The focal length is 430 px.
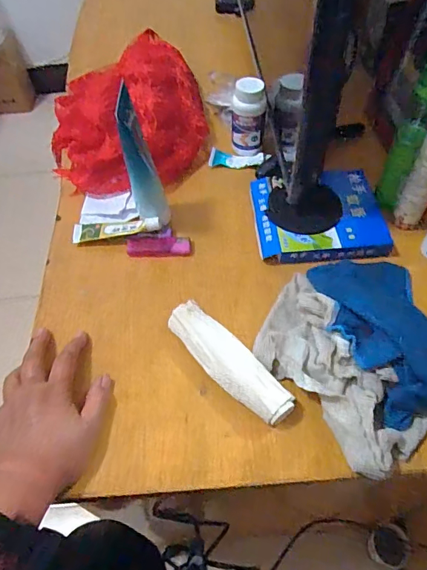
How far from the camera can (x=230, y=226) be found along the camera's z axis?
57.6 cm

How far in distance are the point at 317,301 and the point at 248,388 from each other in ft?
0.38

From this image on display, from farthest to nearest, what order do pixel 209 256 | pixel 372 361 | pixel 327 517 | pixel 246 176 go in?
1. pixel 327 517
2. pixel 246 176
3. pixel 209 256
4. pixel 372 361

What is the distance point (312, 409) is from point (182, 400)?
13.1cm

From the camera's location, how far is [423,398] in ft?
1.32

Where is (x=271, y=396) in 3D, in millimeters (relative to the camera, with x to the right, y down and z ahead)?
(56, 107, 415)

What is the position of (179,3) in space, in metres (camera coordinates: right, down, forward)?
(-0.073, -0.610, 0.938)

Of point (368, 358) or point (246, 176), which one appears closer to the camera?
point (368, 358)

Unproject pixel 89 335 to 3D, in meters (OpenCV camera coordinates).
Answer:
(-0.139, 0.056, 0.483)

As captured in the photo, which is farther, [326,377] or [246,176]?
[246,176]

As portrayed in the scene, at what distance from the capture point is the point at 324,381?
438 mm

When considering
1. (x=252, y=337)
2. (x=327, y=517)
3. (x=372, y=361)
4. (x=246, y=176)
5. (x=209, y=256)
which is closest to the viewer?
(x=372, y=361)

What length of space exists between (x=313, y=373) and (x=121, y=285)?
24.8cm

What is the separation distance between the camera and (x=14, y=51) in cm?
176.2

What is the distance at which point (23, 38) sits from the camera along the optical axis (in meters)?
1.75

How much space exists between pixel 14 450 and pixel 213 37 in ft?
2.71

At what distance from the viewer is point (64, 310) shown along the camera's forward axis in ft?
1.67

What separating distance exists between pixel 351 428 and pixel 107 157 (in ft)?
1.52

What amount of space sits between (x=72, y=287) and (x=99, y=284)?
0.108 ft

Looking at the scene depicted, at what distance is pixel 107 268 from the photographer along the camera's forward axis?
21.34 inches

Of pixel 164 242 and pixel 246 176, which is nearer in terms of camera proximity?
pixel 164 242

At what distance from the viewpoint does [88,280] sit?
1.752ft

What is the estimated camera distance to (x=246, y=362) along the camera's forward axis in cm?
43.8
